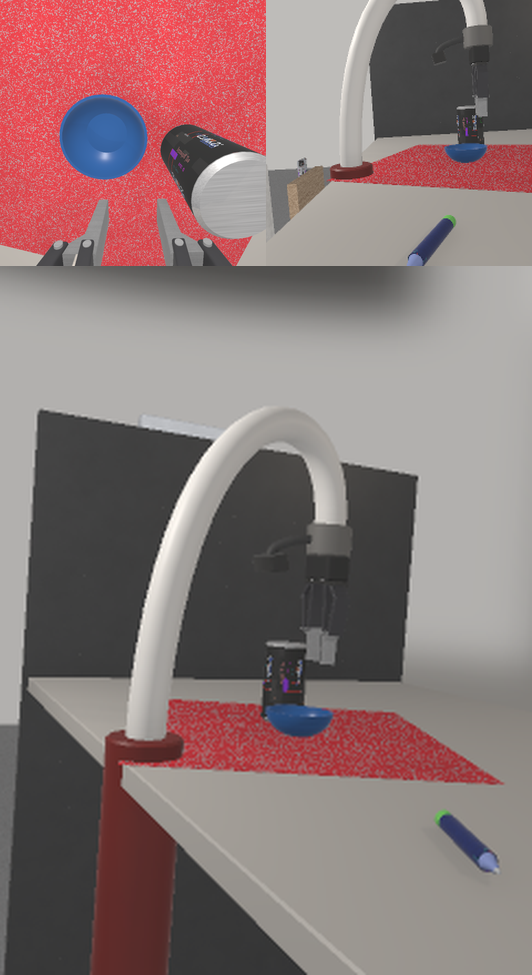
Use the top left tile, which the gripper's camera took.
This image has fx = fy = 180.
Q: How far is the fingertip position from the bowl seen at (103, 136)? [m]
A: 0.109
